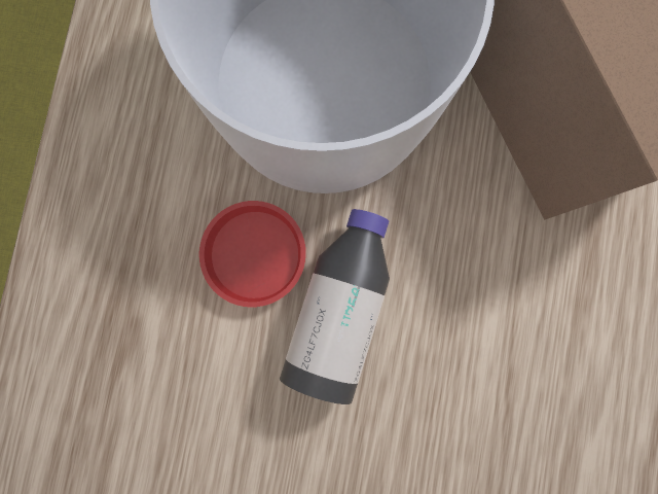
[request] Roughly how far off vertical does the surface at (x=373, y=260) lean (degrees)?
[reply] 49°
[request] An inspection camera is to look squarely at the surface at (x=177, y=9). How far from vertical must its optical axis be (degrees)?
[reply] 89°
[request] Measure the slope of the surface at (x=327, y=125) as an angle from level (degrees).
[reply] 0°
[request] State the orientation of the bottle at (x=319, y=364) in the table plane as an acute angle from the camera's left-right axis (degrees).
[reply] 72°
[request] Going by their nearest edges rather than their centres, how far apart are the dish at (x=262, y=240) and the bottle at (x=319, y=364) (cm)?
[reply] 1 centimeter
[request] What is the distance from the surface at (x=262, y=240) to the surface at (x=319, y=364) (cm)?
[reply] 11 centimeters
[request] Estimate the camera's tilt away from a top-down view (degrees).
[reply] 6°
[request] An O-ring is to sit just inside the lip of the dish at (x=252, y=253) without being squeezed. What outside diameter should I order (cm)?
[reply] 8 centimeters
